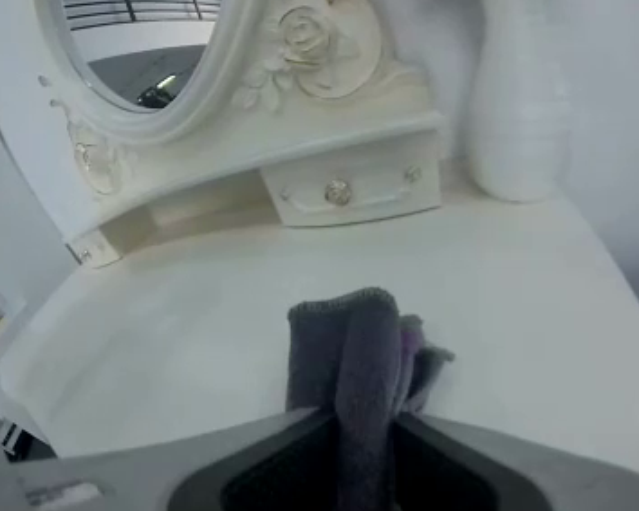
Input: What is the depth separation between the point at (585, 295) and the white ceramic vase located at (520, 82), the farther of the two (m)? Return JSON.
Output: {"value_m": 0.04}
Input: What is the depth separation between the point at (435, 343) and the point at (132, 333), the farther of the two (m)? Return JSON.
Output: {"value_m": 0.13}
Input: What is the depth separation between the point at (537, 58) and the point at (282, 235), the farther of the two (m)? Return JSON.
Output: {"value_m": 0.17}
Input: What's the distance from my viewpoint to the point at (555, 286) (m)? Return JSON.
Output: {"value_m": 0.13}
